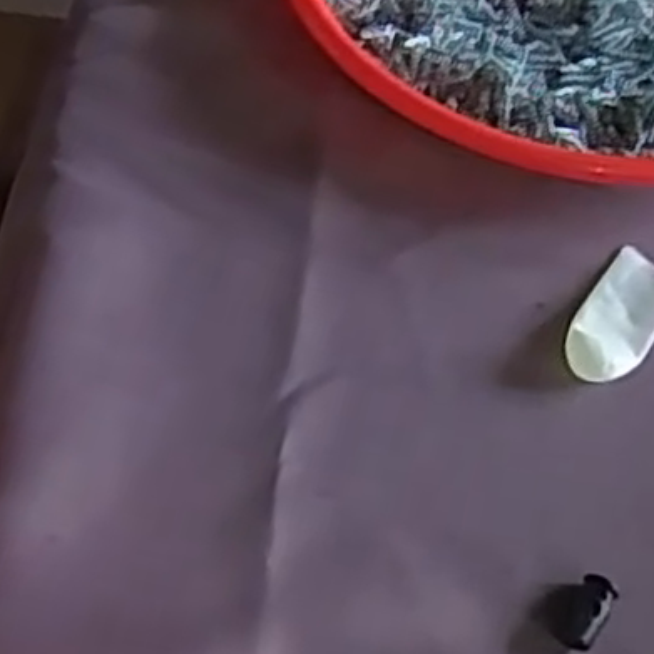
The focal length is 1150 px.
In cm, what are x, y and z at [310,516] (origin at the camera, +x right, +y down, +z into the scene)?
(-0.5, 5.4, 34.1)

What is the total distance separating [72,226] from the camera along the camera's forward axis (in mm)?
384

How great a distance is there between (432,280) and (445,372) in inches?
1.35

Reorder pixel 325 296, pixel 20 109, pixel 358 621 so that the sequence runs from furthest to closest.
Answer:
1. pixel 20 109
2. pixel 325 296
3. pixel 358 621

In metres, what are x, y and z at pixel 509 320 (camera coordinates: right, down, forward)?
(0.060, -0.002, 0.378)

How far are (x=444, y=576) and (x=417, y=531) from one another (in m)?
0.01

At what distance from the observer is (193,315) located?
0.37 metres

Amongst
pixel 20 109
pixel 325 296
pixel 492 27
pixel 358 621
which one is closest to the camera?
pixel 358 621

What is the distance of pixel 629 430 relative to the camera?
362 mm

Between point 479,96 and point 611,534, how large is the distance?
0.16 m

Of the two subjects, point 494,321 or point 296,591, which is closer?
point 296,591

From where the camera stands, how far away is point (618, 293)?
1.270 ft

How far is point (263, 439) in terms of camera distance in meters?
0.35

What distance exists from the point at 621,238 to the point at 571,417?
7.3 centimetres

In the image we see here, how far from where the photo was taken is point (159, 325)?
0.36 metres

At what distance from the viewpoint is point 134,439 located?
345 millimetres

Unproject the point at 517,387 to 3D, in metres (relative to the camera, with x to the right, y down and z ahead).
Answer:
(0.060, 0.019, 0.368)

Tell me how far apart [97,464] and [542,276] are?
157 millimetres

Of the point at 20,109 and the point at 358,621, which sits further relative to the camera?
the point at 20,109

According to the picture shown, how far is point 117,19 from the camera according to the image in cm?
43.1

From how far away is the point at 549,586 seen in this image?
1.098 feet

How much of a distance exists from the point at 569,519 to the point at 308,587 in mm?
79

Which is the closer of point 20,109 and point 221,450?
point 221,450
